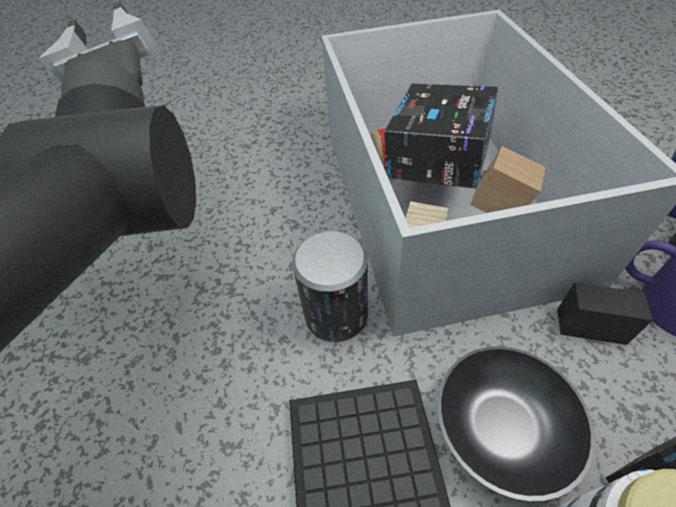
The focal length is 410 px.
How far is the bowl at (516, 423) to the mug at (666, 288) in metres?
I get 0.217 m.
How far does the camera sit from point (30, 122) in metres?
Its depth is about 0.311 m.
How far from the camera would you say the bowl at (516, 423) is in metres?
Estimated at 0.396 m.
